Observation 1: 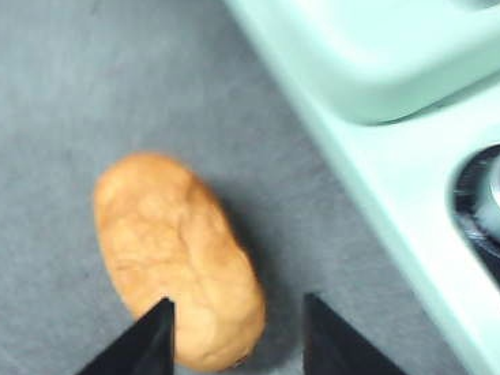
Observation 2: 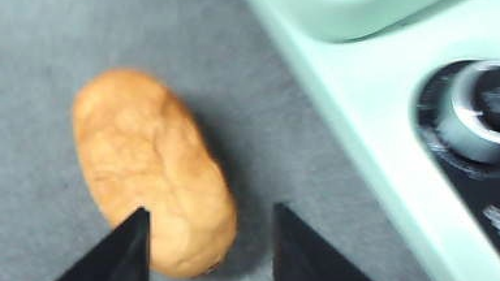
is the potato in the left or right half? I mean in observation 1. Left
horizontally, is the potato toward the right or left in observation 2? Left
